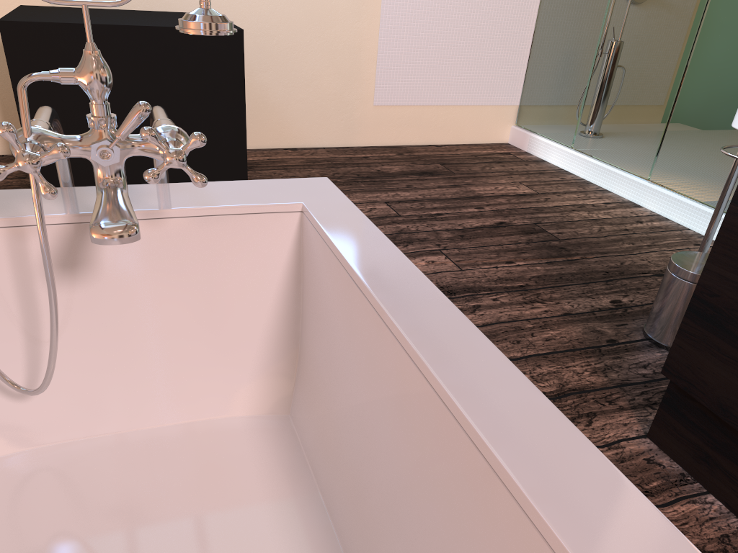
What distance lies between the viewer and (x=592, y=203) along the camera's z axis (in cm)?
340

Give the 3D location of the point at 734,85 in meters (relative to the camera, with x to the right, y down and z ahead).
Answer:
(1.64, -0.97, 2.85)

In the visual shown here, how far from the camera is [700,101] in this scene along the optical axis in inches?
119

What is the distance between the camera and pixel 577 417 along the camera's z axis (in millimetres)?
1708

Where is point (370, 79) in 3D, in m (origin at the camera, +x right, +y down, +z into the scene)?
(0.01, -1.39, 3.99)

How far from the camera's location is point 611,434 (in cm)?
166

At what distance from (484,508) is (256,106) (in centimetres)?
362

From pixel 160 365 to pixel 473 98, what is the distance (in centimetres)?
367

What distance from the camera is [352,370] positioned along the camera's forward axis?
0.90 m

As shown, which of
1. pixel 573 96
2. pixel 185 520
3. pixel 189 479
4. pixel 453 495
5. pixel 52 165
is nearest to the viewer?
pixel 453 495

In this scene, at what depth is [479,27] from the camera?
4065 millimetres

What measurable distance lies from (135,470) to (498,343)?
4.21 ft

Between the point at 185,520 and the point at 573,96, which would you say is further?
the point at 573,96

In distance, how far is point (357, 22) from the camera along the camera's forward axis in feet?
12.5

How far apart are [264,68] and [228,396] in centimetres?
305

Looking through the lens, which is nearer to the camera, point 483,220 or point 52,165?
point 52,165

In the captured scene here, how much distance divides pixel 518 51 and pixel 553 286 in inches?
95.6

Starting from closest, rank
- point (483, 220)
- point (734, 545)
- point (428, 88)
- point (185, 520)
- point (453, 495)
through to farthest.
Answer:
point (453, 495) → point (185, 520) → point (734, 545) → point (483, 220) → point (428, 88)

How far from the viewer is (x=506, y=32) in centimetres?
414

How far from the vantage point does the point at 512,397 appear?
62 centimetres

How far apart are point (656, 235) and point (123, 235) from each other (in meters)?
2.83

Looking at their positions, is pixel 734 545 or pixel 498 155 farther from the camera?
pixel 498 155

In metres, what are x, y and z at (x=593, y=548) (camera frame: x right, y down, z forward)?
(0.16, 0.18, 0.47)
